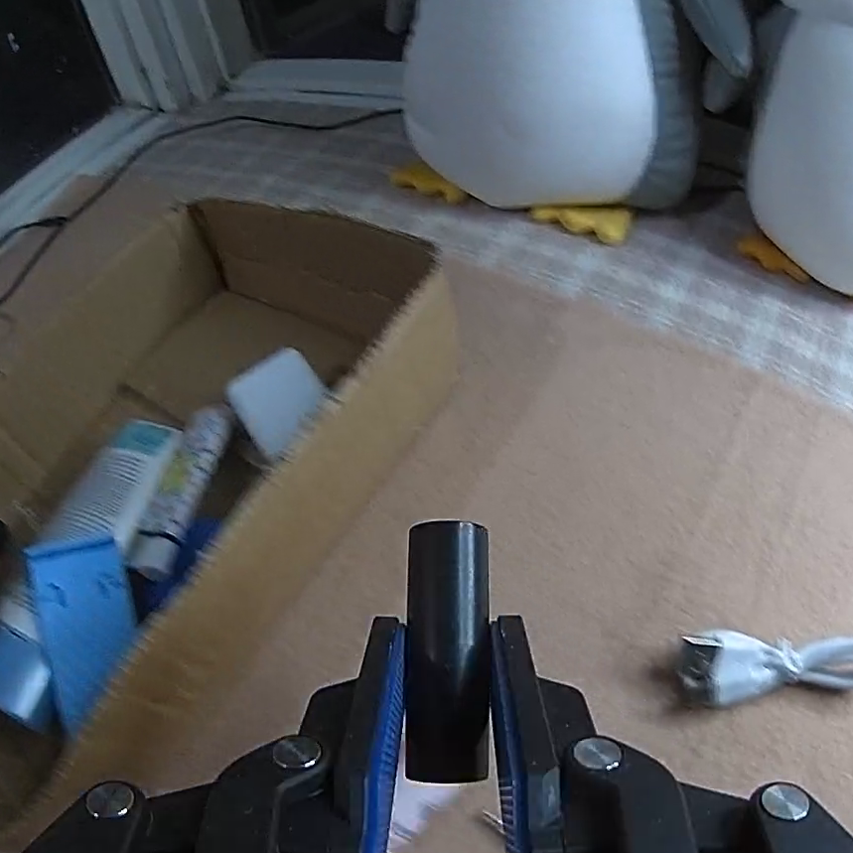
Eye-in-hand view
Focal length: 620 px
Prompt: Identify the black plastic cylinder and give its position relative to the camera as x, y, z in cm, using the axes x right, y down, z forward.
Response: (0.0, 2.5, 10.9)

